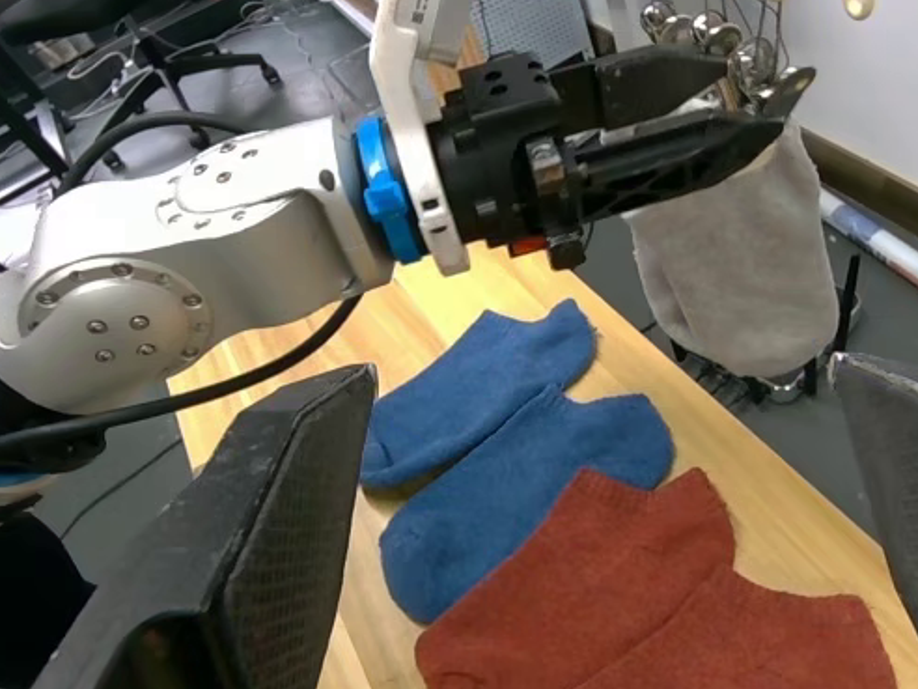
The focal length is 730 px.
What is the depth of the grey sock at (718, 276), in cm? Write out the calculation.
Actual span ≈ 9.4 cm
Edges: (651, 304), (823, 234)
Span in pixels = √((823 - 651)² + (304 - 234)²) = 186 px
Depth = focal length · actual span / span in pixels = 730 · 9.4 / 186 = 36.9 cm
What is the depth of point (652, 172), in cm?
24.2
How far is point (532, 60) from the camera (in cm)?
24.5
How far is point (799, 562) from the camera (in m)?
0.343
